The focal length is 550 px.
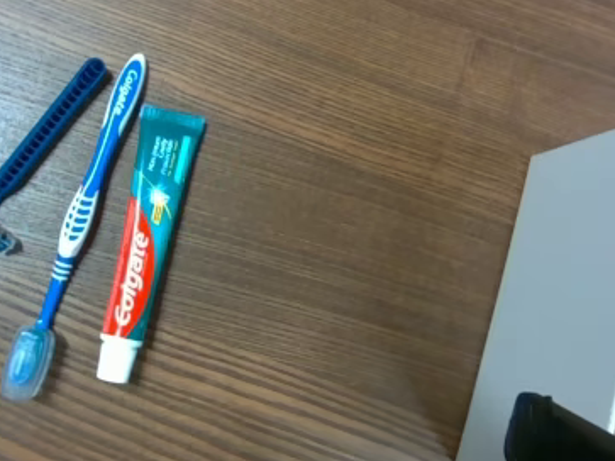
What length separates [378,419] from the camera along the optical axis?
0.308 meters

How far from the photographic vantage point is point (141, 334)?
0.269 meters

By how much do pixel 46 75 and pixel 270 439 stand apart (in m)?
0.230

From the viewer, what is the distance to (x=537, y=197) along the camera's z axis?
319 millimetres

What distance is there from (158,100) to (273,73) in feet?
0.218

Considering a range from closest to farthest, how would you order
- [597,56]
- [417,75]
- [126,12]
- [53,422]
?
[53,422] < [126,12] < [417,75] < [597,56]

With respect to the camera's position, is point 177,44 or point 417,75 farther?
point 417,75

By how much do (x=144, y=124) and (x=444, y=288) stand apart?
0.190 meters

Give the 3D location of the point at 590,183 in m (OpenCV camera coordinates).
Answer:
(0.135, -0.023, 0.279)

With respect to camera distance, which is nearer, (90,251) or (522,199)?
(90,251)

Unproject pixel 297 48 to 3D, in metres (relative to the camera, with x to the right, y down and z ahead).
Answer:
(-0.007, -0.104, 0.314)

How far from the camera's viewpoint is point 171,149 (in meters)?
0.285

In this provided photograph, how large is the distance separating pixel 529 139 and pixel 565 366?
0.142 meters

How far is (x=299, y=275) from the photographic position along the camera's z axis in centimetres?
30.4

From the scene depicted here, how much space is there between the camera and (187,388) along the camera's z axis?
0.940ft

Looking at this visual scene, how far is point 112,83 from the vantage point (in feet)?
0.951

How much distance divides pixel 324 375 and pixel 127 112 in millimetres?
176

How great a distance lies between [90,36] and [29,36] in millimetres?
33

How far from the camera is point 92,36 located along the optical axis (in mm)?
289

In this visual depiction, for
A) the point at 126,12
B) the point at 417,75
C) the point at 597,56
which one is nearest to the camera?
the point at 126,12

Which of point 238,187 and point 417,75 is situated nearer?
point 238,187

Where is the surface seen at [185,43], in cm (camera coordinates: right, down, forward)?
(-6.8, -10.5, 30.0)

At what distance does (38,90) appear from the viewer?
280mm
